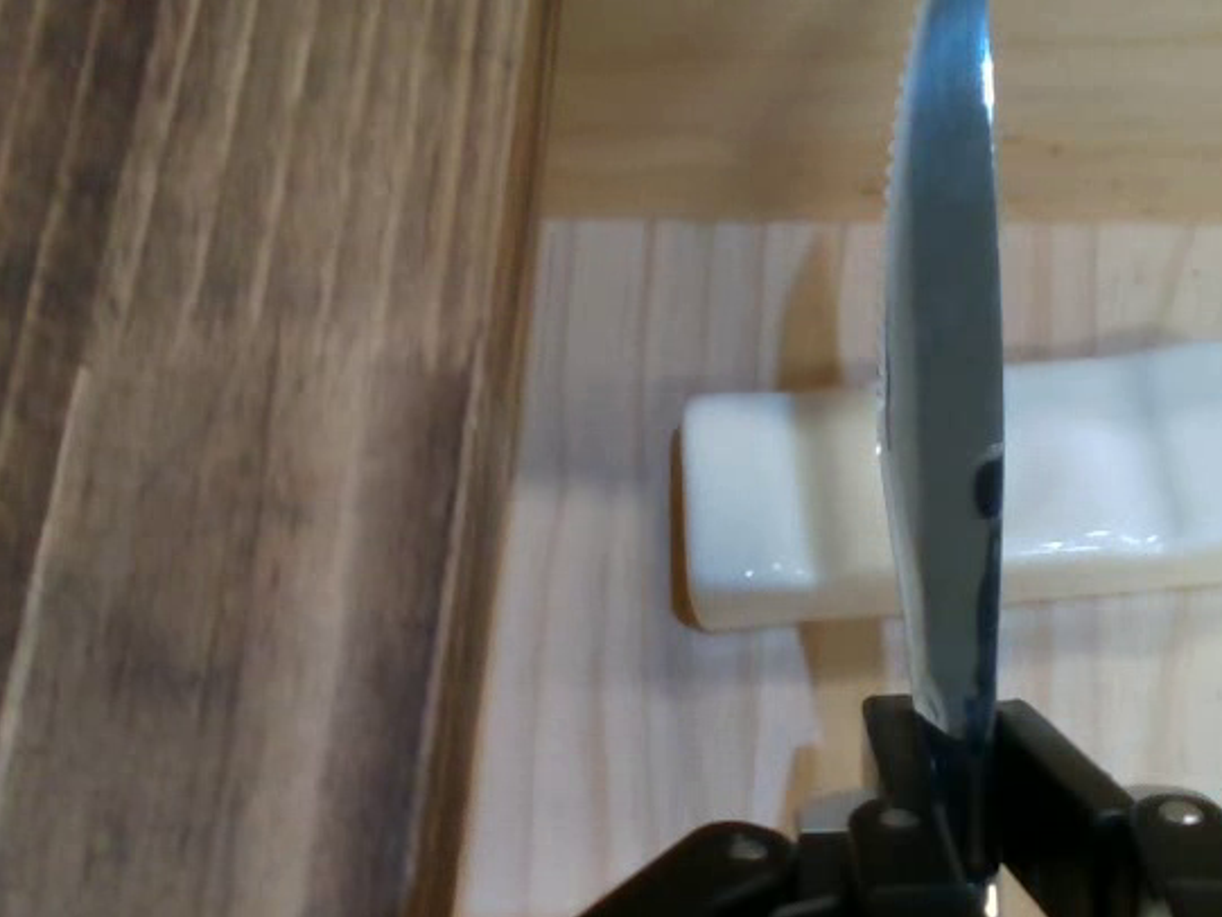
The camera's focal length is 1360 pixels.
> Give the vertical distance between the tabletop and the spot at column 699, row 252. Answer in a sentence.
Measured up from the tabletop, the spot at column 699, row 252 is at 0.0 inches.
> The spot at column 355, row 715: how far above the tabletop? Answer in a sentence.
Relative to the tabletop, the height of the spot at column 355, row 715 is 4.3 inches.
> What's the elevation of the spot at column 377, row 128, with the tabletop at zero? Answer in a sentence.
Measured up from the tabletop, the spot at column 377, row 128 is at 4.3 inches.
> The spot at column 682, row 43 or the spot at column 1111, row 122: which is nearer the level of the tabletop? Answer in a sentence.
Of the spot at column 682, row 43 and the spot at column 1111, row 122, the spot at column 1111, row 122 is lower.
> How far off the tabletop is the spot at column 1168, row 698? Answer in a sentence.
The spot at column 1168, row 698 is 0.0 inches above the tabletop.
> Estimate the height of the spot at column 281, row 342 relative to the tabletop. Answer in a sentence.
The spot at column 281, row 342 is 4.3 inches above the tabletop.
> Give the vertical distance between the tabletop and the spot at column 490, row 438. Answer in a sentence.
Relative to the tabletop, the height of the spot at column 490, row 438 is 4.1 inches.
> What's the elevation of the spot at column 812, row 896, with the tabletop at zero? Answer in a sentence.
Measured up from the tabletop, the spot at column 812, row 896 is at 4.5 inches.
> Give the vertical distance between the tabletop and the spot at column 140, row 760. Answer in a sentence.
The spot at column 140, row 760 is 4.4 inches above the tabletop.
